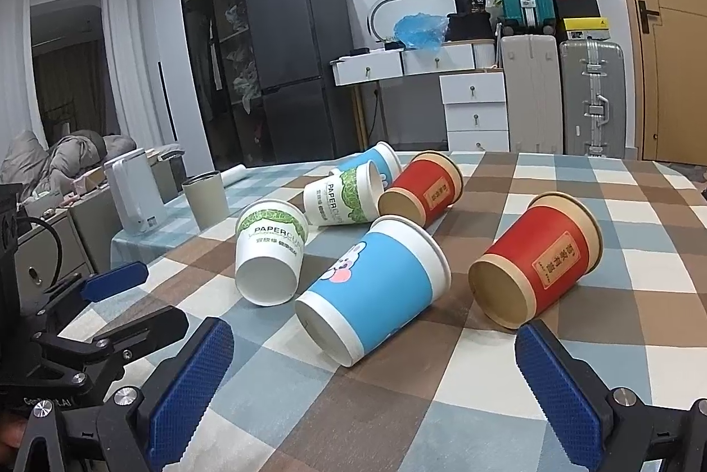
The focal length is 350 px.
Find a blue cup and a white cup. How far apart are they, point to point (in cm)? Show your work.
Blue cup: at (396, 271), depth ≈ 20.7 cm
White cup: at (271, 228), depth ≈ 28.9 cm
Offset in the image plane ≈ 10.4 cm
Depth offset = 28.9 - 20.7 = 8.2 cm
Straight-line distance = √(offset in the image plane² + depth offset²) = √(10.4² + 8.2²) = 13.2 cm
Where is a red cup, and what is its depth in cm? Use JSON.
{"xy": [553, 246], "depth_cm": 20.0}
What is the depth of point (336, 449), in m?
0.154
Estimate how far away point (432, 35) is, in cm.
166.0
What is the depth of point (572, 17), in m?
1.345
